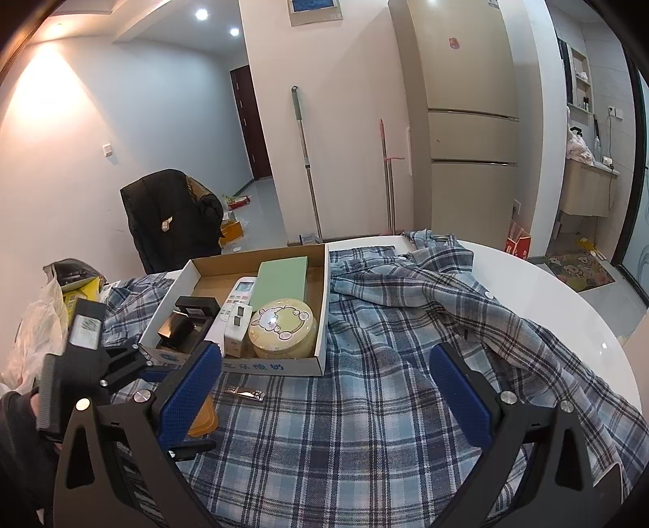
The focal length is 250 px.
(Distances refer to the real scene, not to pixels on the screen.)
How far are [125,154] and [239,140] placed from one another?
2550 millimetres

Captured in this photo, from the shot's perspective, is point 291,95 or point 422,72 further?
point 291,95

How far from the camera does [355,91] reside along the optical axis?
1.236 meters

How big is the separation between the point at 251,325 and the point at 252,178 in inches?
173.33

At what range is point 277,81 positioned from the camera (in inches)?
48.34

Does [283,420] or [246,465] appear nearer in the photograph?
[246,465]

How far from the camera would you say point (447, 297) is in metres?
0.242

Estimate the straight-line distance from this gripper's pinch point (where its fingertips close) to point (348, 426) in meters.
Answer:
0.118

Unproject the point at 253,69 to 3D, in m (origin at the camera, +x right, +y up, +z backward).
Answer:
(-0.455, 1.302, -1.173)

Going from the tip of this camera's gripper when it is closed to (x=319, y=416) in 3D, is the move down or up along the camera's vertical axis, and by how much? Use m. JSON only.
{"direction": "down", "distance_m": 0.098}

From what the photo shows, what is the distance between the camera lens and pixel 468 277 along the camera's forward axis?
0.274 metres

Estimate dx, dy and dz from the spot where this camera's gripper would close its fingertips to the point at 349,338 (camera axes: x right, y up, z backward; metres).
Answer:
(0.027, -0.039, -0.142)

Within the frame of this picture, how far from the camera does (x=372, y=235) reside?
70.66 inches

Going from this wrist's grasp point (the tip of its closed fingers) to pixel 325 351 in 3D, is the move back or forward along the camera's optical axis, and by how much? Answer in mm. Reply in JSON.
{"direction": "forward", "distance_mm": 117}

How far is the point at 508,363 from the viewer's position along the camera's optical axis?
0.188 meters

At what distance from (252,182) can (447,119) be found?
12.443 ft

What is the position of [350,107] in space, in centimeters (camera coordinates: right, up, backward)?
(16.7, 101.1, -130.2)

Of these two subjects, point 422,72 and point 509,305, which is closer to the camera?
point 509,305

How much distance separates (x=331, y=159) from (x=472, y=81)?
1.009 metres

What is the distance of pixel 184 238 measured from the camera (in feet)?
4.330

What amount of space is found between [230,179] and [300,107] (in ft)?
7.961

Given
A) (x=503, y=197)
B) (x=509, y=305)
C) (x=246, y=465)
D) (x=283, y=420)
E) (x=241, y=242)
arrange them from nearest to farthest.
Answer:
1. (x=246, y=465)
2. (x=283, y=420)
3. (x=509, y=305)
4. (x=503, y=197)
5. (x=241, y=242)

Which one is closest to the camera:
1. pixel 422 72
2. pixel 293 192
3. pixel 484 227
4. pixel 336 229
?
pixel 422 72

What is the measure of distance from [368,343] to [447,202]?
1139mm

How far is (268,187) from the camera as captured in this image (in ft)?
11.862

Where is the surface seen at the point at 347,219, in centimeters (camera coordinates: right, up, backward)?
(17.2, 36.4, -174.6)

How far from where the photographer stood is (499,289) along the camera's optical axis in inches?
11.42
